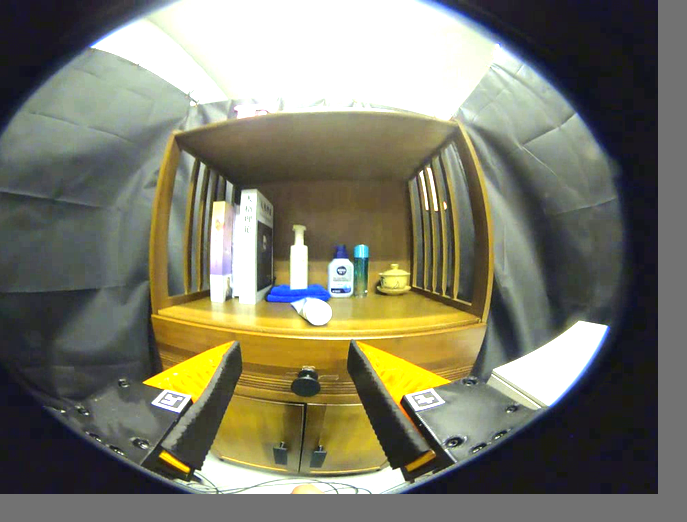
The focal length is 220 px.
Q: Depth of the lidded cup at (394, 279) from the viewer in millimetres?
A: 523
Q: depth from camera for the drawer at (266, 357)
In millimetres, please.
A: 259
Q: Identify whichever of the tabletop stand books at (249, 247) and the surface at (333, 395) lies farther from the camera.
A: tabletop stand books at (249, 247)
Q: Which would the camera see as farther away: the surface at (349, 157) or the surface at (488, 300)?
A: surface at (349, 157)
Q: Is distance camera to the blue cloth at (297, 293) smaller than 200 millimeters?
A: no
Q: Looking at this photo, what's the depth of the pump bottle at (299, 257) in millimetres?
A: 522
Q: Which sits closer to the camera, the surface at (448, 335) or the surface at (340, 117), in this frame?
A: surface at (448, 335)
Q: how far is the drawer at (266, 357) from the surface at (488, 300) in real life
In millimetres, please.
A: 341
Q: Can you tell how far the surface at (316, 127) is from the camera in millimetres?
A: 359
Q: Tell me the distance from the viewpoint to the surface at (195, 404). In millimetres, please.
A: 55
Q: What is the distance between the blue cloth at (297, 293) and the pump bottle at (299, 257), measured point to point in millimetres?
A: 104
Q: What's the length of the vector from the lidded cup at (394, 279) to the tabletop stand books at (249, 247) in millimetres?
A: 343
